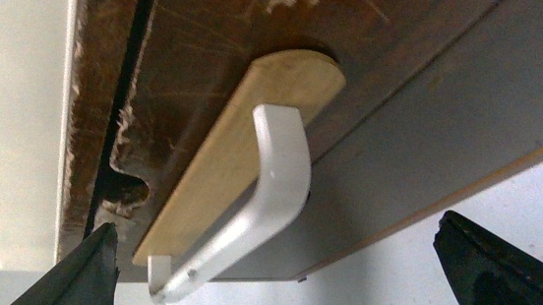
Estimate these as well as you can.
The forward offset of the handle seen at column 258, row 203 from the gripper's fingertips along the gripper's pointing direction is 1 centimetre.
